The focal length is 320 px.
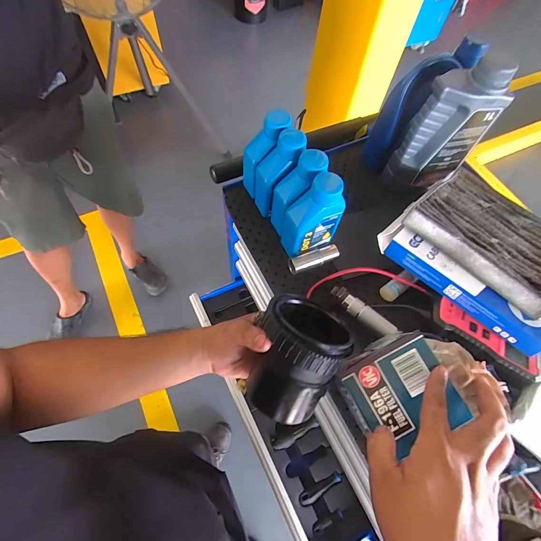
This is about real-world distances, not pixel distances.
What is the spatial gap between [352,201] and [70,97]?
682 millimetres

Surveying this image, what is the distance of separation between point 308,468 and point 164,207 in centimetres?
143.4

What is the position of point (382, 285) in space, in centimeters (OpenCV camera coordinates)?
(17.4, 2.3, 49.2)

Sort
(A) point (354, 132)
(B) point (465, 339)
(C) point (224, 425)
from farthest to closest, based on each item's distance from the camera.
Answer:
(C) point (224, 425)
(A) point (354, 132)
(B) point (465, 339)

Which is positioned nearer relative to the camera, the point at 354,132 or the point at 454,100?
the point at 454,100

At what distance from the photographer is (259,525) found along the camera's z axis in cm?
112.2

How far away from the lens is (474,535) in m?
0.22

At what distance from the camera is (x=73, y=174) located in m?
0.88

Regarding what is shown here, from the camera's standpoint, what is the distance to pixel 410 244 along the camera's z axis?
1.522ft

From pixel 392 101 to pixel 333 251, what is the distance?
0.28m

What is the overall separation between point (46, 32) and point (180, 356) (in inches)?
29.09

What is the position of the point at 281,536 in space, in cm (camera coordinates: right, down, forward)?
(3.8, 92.8, 110.7)

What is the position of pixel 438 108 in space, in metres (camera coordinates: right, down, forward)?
(0.247, -0.239, 0.470)

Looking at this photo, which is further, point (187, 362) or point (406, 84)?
point (406, 84)

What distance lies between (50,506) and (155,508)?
110mm

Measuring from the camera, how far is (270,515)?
1.13 metres

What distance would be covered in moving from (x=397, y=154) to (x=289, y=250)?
10.78 inches

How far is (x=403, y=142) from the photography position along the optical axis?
21.47 inches

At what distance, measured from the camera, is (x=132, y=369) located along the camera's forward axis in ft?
1.21

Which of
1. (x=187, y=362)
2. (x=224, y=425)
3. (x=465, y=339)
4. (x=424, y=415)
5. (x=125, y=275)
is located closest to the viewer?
(x=424, y=415)

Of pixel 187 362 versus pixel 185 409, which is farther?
pixel 185 409

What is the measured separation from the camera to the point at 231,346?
351mm

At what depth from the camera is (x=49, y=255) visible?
1167 mm
